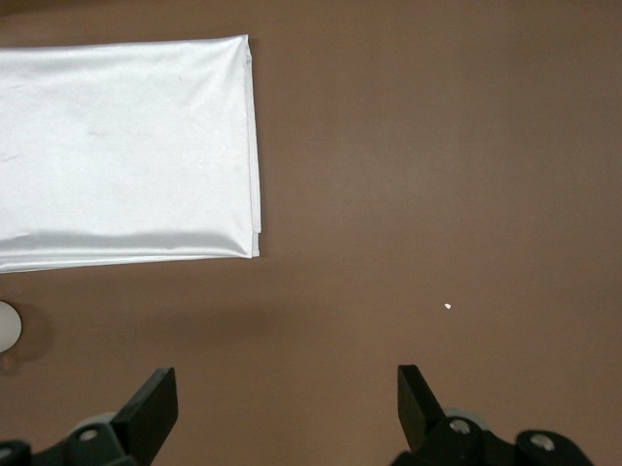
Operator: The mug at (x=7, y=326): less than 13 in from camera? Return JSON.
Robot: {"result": false}
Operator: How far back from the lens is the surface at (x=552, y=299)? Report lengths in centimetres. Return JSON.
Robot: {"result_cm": 61.6}
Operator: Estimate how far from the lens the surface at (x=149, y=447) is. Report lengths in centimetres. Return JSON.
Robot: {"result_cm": 12.4}
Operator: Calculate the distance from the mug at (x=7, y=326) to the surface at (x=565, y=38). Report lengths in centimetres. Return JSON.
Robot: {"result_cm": 99.2}
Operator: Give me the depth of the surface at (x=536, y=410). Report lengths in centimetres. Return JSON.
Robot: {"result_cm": 62.3}
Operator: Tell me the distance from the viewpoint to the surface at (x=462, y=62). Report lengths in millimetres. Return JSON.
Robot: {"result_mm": 598}
